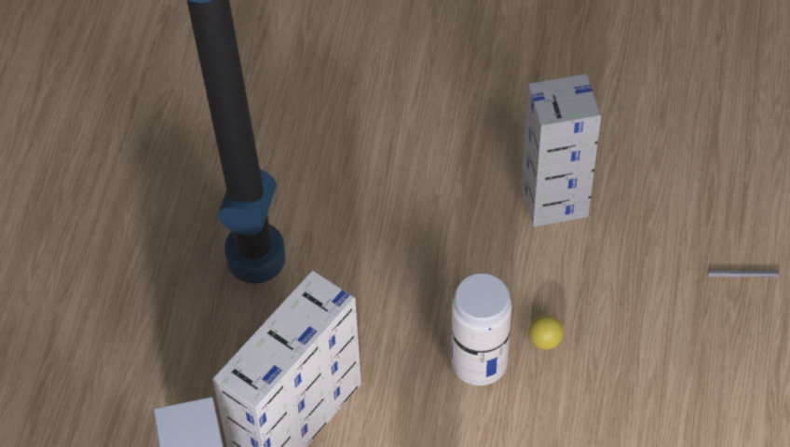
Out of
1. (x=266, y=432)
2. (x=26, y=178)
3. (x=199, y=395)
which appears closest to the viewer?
(x=266, y=432)

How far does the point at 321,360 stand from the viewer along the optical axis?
1.960 metres

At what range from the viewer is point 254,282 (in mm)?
2175

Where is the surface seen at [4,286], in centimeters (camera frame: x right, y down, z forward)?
(-46.3, 7.4, 218.6)

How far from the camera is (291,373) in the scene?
75.03 inches

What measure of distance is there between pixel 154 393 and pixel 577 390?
0.481 metres

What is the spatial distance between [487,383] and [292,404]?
0.255 meters

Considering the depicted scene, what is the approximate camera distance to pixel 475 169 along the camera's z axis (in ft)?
7.432

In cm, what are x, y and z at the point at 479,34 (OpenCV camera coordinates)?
(10.9, -24.3, 238.1)

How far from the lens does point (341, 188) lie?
2254mm

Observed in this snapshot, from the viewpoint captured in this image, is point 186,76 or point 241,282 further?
point 186,76

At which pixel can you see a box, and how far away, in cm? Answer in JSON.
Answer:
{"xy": [560, 149], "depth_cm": 209.2}

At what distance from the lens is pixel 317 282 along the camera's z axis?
76.95 inches

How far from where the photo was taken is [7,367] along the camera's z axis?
2126mm

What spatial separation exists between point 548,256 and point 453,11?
0.392m

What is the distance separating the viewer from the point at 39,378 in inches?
83.36

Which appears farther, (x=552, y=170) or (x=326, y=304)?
(x=552, y=170)

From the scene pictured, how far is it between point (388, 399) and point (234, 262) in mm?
246
